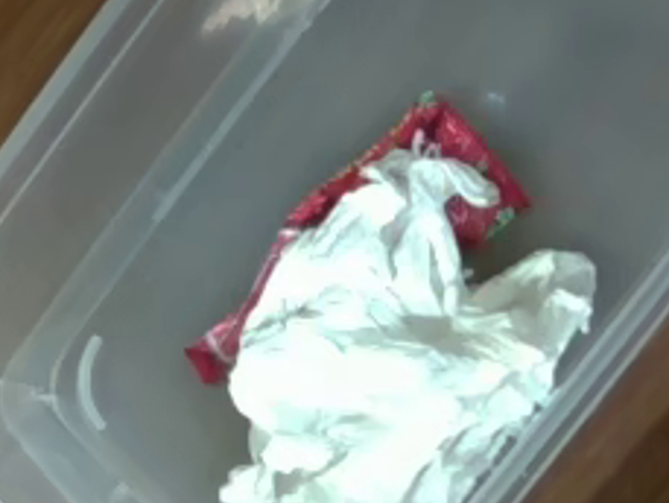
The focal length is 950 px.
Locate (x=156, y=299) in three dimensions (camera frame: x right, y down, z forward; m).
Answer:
(-0.074, 0.020, 0.386)

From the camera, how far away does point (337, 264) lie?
0.339 meters

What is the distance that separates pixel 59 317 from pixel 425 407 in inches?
6.35

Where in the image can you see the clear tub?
(147, 109)

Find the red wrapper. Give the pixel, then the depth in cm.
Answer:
[492,194], 34.8 cm

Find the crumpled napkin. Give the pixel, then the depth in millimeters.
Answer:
(398, 387), 316 millimeters

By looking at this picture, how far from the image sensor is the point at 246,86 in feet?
1.289

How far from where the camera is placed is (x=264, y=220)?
1.262ft

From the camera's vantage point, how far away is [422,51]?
0.386 m

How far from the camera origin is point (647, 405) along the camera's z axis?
34.1 cm

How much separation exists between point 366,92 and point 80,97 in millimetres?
126

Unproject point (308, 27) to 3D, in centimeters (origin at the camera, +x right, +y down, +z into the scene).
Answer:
(-1.2, -9.3, 39.8)

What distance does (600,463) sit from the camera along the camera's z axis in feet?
1.113

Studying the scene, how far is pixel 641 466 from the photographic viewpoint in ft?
1.104

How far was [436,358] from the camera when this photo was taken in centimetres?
31.4

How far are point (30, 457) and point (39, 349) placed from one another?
45 mm

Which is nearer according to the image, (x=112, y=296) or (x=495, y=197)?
(x=495, y=197)

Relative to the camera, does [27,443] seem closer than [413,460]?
No

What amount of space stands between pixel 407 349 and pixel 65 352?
0.153 metres

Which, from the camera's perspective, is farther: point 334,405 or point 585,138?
point 585,138
